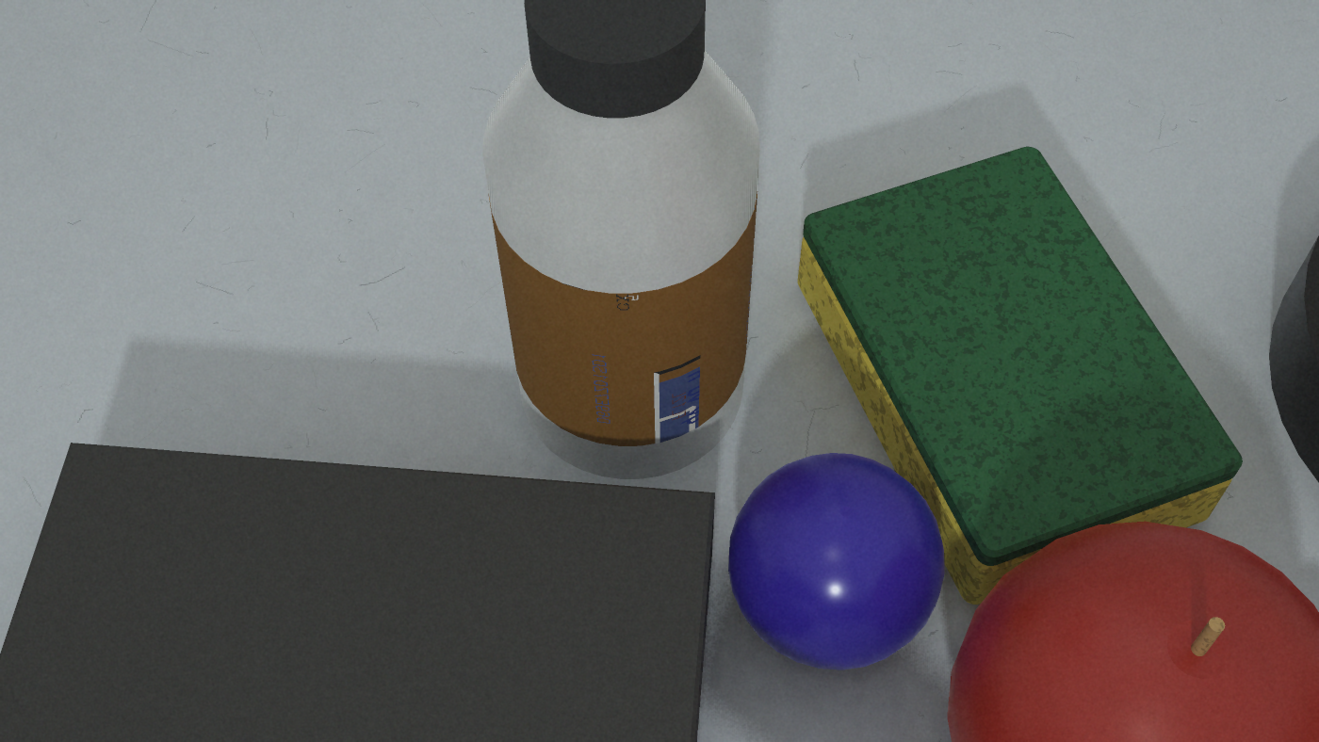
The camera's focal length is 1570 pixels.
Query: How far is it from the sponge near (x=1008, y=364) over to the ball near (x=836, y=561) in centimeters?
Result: ~6.8 cm
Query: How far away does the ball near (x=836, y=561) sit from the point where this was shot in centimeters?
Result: Roughly 29.2 cm from the viewpoint.
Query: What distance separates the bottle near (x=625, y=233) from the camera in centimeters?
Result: Maybe 27.5 cm.
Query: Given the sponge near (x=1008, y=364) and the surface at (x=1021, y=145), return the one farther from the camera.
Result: The surface at (x=1021, y=145) lies farther out.
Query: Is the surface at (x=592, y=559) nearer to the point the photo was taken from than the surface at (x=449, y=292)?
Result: yes
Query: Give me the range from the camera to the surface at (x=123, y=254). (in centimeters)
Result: It's 38.2 cm away.
